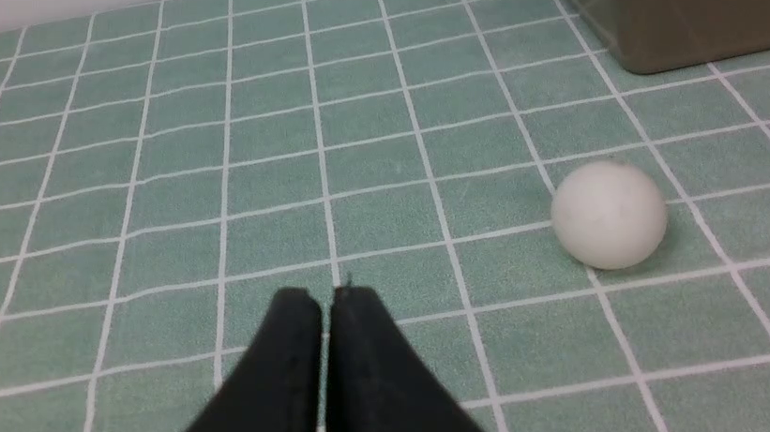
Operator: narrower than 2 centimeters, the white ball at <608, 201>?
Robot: No
